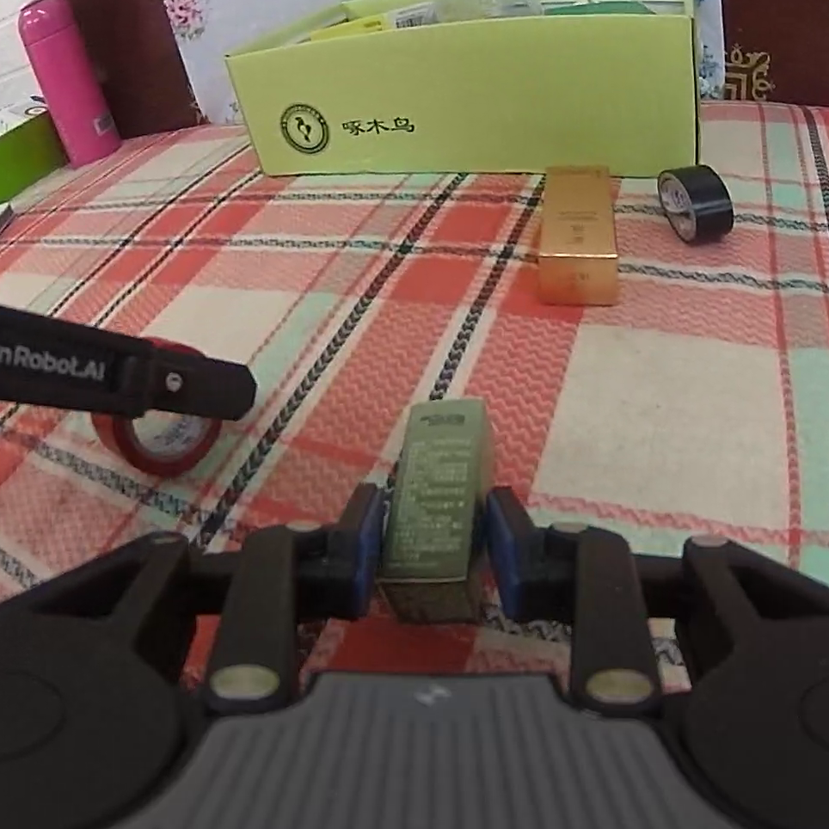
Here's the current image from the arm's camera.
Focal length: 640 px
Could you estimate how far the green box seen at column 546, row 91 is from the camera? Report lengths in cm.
Depth: 30.7 centimeters.
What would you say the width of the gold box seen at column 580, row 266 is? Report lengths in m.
roughly 0.030 meters
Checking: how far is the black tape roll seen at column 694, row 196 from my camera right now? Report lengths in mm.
That's 255 millimeters.
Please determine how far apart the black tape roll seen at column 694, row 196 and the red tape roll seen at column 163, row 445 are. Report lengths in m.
About 0.233 meters.
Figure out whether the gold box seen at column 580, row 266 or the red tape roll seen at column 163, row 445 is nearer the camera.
The red tape roll, I think.
